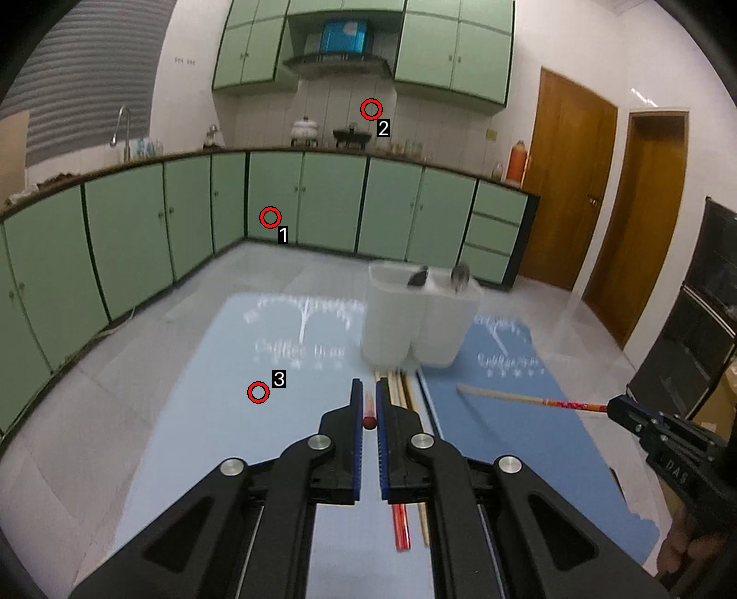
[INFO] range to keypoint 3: 0.32 meters
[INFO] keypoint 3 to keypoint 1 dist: 1.99 meters
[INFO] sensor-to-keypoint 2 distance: 1.91 meters
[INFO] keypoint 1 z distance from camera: 2.00 meters
